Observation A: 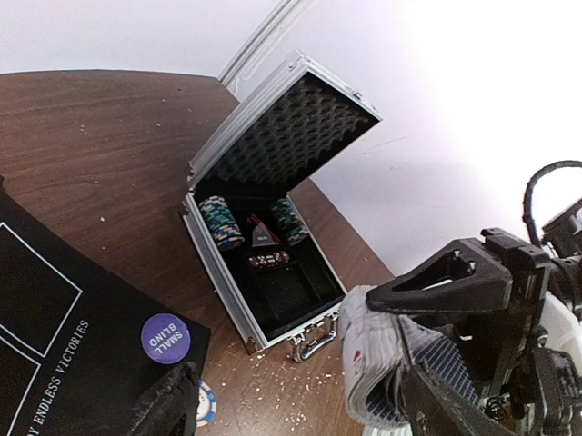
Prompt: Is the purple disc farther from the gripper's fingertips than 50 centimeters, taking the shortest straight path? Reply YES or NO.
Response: NO

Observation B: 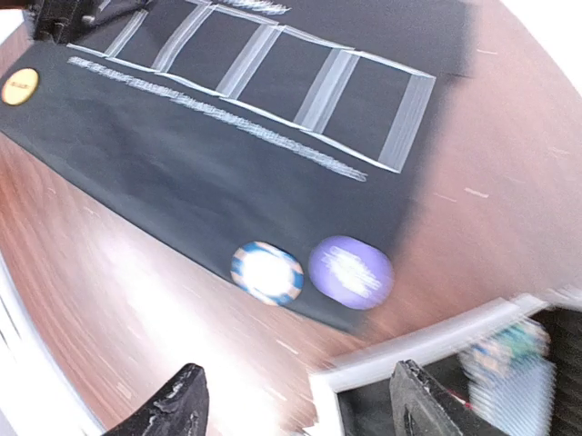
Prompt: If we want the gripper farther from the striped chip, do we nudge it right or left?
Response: Right

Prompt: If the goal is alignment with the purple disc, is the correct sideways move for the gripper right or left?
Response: Right

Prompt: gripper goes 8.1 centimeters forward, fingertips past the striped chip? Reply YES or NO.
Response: NO

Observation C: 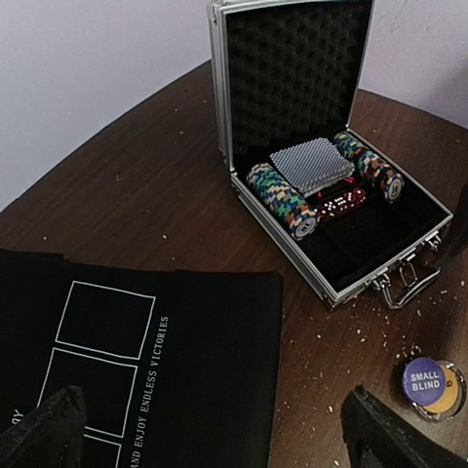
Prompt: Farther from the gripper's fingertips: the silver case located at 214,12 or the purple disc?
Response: The silver case

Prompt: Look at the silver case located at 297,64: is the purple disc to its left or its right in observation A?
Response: Left

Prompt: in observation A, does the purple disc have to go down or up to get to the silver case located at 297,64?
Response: Up

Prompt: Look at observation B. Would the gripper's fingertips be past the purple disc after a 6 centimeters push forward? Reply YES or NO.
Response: NO

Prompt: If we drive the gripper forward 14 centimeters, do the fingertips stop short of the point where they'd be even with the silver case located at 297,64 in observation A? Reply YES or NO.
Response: YES

